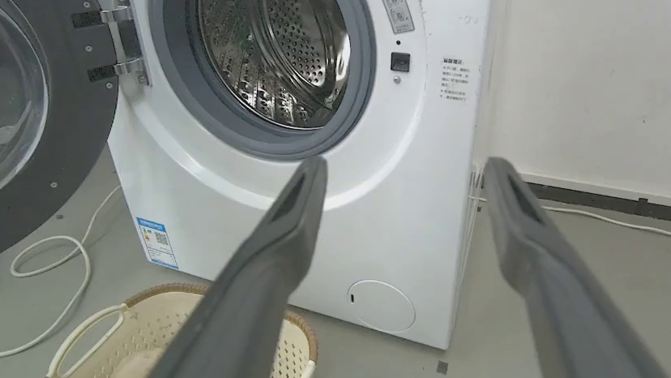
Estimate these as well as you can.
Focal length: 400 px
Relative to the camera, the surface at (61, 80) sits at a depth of 0.545 m.
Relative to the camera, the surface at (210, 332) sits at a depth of 0.072 m.
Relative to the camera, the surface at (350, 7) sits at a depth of 0.436 m.
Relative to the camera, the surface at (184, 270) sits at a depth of 0.832 m.
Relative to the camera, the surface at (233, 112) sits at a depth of 0.662 m.
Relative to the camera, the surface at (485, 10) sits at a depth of 0.362 m.
